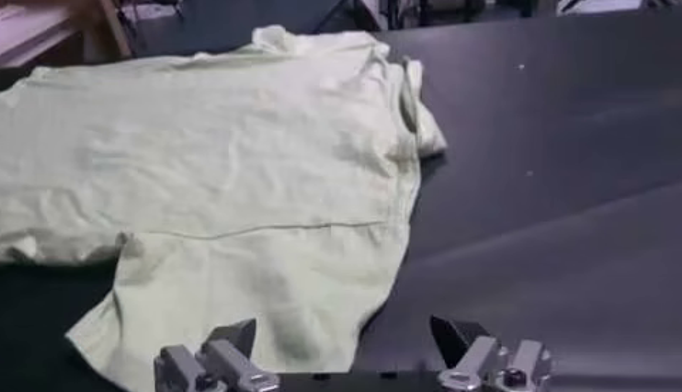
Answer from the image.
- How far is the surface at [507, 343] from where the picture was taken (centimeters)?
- 24.1 cm
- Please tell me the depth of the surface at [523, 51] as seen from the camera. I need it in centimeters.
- 57.1 cm
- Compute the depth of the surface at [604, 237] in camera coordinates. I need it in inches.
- 11.8 in
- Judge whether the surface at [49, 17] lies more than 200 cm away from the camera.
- no
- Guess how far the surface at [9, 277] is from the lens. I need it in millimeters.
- 315 mm
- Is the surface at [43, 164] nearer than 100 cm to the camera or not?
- yes
